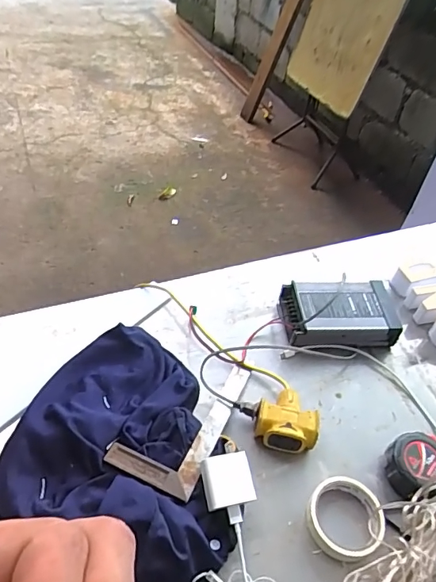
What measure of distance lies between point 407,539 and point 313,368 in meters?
0.275

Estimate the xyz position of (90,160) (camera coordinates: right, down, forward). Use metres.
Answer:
(-0.705, -0.722, 2.557)

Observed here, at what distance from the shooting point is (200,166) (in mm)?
2568

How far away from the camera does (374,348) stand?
2.536 ft

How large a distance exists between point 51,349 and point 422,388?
0.589 m

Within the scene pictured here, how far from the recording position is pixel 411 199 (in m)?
2.312

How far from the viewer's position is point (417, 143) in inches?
86.59

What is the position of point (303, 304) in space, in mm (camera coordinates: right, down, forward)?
(141, 23, 766)

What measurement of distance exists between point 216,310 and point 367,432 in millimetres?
307

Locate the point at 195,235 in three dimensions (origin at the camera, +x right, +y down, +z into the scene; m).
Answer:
(-0.107, -0.260, 2.181)

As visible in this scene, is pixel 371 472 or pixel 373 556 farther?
pixel 371 472

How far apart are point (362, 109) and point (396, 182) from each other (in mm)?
409

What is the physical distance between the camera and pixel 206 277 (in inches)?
33.09

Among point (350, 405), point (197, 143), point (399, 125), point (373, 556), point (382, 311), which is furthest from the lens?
point (197, 143)

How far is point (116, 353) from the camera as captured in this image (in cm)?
68.4

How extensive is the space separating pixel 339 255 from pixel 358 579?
58.3cm

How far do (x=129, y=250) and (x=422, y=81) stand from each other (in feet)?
4.896

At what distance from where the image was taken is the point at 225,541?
53.6 centimetres

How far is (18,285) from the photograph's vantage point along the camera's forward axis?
1.884m

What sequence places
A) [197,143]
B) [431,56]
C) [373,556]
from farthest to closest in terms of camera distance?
1. [197,143]
2. [431,56]
3. [373,556]

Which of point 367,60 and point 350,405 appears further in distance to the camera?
point 367,60

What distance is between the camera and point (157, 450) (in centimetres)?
58.3

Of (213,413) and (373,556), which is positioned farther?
(213,413)
